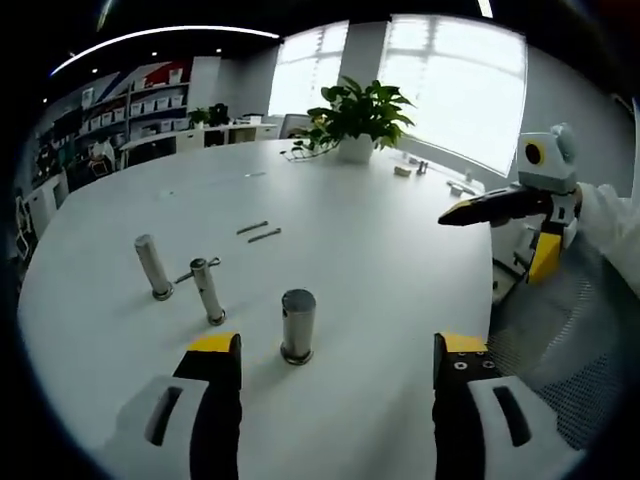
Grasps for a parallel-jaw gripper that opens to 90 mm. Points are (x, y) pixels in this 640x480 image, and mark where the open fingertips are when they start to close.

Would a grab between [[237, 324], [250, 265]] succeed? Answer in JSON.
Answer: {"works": false, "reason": "misses"}

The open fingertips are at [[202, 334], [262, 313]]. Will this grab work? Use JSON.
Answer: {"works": false, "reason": "misses"}

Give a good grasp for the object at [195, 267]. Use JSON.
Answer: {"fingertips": [[199, 319], [226, 265]]}

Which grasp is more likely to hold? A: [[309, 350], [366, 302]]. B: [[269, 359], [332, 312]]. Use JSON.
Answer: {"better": "B", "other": "slips"}

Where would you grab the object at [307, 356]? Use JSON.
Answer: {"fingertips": [[267, 326], [328, 331]]}

